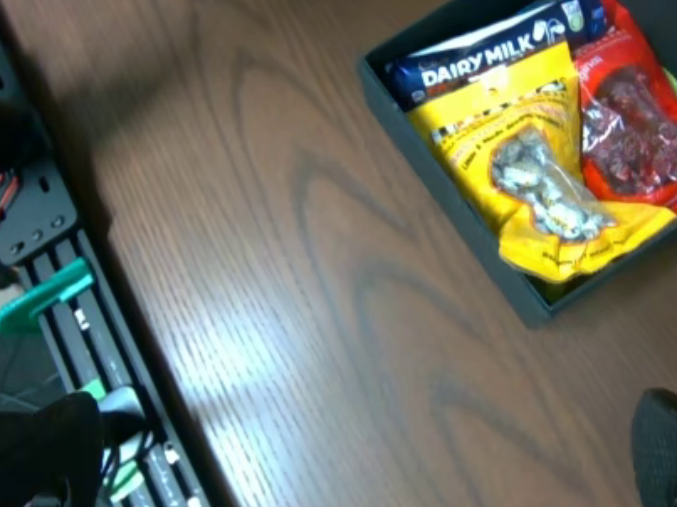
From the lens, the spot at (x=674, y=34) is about 13.0 in away.
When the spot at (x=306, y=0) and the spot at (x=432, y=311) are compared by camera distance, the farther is the spot at (x=306, y=0).
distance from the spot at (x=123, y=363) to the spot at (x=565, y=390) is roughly 12.0 in
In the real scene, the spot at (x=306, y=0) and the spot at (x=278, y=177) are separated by 6.3 in, point to point.
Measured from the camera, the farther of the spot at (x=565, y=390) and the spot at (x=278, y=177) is the spot at (x=278, y=177).
